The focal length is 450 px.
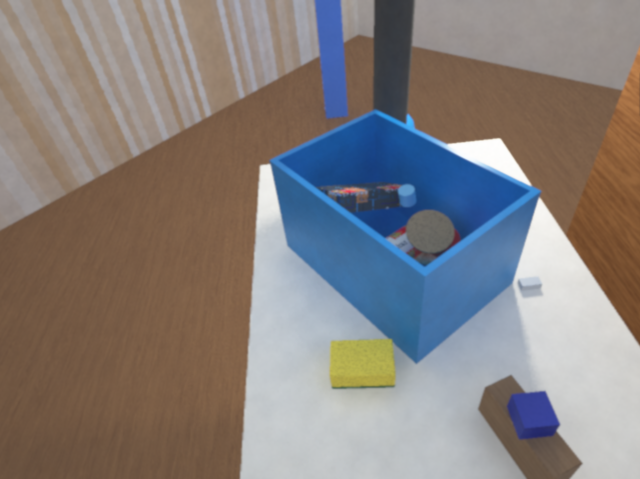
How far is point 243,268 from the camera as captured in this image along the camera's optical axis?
2252mm

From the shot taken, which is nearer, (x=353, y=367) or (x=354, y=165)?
(x=353, y=367)

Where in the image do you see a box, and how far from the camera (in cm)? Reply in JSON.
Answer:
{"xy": [364, 196], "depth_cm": 82.0}

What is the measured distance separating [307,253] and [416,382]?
1.057 ft

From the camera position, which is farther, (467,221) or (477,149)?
(477,149)

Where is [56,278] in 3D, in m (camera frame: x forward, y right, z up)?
(2.335, -1.341, -0.198)

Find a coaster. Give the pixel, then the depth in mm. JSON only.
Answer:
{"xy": [430, 231], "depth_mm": 811}

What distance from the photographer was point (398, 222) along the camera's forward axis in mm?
979

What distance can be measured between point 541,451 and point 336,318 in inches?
15.09

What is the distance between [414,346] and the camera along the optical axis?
0.705 metres

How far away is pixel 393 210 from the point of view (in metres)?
1.010

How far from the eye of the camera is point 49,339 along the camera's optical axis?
2055mm

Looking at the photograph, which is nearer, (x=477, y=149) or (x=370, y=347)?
(x=370, y=347)

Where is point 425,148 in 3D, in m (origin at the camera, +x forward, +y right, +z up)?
(0.830, 0.199, 0.172)

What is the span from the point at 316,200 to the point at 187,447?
51.28 inches

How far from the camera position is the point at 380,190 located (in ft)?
2.749

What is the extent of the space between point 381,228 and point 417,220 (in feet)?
0.507

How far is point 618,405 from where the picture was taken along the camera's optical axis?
646 millimetres

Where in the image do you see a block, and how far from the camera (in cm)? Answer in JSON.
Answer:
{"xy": [533, 415], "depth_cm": 54.7}

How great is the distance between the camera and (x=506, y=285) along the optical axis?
2.665 feet
